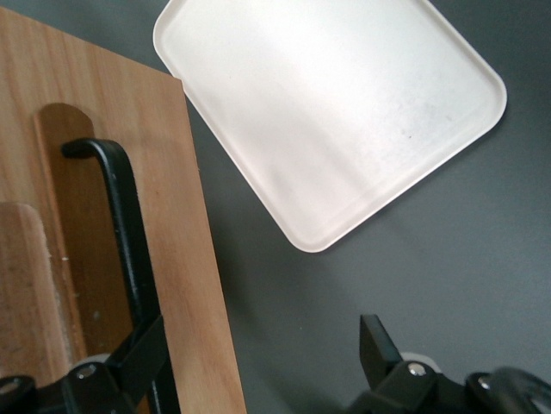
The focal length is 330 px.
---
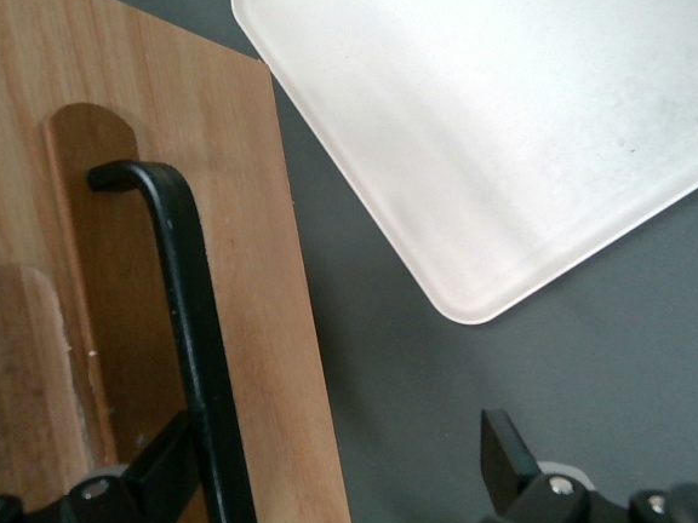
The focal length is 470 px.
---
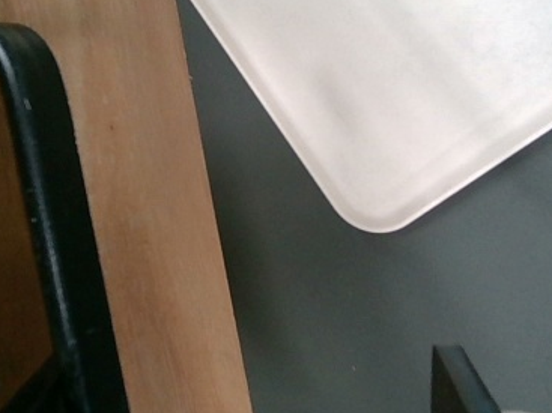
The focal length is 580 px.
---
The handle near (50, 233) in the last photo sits 0.123 m from the camera.
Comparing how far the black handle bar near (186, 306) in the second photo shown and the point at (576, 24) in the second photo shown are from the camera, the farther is the point at (576, 24) in the second photo shown.
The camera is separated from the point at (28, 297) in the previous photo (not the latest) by 0.136 m.
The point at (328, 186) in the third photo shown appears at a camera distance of 0.387 m.
